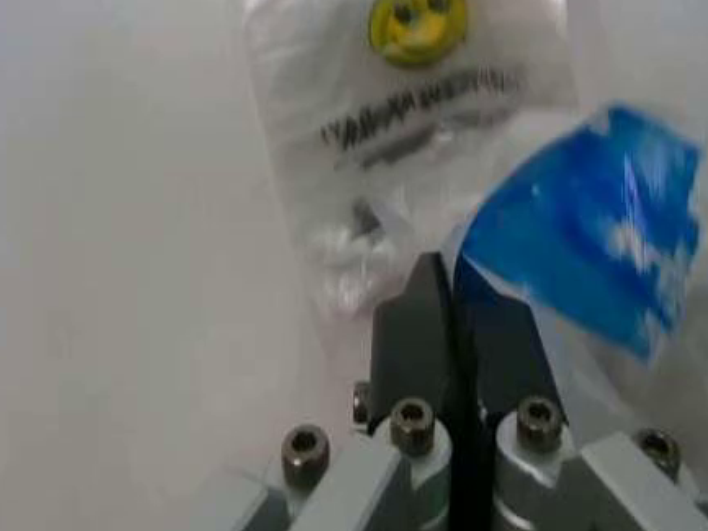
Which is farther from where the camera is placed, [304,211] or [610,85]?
[610,85]

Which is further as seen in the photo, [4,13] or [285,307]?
[285,307]

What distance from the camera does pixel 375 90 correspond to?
47.5cm

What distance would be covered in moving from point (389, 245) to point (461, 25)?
16.5 centimetres

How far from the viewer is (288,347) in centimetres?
51.5

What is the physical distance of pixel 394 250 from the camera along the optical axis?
0.512m

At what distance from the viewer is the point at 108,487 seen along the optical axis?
0.488 meters

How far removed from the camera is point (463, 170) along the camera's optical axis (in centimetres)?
50.7

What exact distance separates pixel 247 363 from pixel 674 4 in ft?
1.823

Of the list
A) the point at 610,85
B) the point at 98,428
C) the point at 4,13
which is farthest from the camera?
the point at 610,85

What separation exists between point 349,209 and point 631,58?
355mm

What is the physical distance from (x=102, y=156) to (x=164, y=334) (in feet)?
0.401

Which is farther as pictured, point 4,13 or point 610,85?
point 610,85

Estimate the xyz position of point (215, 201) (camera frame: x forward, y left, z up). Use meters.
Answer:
(0.469, 0.118, 0.041)

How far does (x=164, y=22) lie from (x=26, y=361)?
23.4cm

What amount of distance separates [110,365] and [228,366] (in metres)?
0.098

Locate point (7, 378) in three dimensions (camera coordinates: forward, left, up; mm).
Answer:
(447, 278, -69)

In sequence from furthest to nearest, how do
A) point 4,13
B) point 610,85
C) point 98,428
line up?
1. point 610,85
2. point 98,428
3. point 4,13

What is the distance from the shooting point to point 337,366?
534mm

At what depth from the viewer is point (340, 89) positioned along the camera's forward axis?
1.532 feet

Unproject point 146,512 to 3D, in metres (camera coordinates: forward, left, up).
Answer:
(0.503, 0.191, -0.172)

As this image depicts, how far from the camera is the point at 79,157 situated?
432 millimetres

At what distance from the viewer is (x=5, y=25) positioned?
403 millimetres
